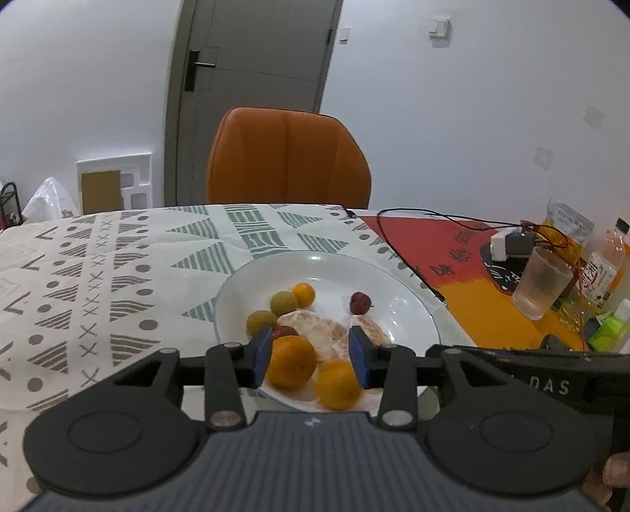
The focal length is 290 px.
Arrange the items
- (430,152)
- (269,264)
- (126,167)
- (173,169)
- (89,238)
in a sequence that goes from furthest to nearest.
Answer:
(173,169), (126,167), (430,152), (89,238), (269,264)

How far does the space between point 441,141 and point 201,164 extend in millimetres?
1241

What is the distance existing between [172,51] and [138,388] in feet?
5.38

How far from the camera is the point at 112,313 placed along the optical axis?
0.766 feet

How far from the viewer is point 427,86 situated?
0.89 m

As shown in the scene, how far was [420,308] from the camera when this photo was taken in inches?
11.31

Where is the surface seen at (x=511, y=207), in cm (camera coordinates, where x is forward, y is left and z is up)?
(69.3, -57.6, 16.2)

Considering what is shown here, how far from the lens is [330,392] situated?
191 mm

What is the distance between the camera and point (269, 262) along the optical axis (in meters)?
0.31

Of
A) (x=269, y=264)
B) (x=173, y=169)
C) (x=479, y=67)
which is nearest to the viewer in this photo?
(x=269, y=264)

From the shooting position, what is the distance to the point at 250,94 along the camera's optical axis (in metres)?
1.39

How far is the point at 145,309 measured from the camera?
0.25 metres

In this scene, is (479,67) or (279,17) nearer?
(479,67)

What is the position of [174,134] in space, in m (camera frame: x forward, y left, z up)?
(1.339, 0.738, 0.691)

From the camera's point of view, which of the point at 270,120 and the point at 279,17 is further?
the point at 279,17

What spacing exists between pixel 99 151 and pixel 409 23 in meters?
1.63

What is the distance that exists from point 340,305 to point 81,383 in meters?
0.27

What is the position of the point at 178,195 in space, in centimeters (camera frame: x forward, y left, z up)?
(153.6, 77.1, 38.9)

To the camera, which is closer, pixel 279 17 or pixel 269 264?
pixel 269 264

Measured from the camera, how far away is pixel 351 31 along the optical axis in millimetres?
1202

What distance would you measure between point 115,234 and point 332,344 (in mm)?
334

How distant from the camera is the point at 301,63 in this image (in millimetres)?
1389

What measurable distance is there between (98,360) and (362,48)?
1571 mm
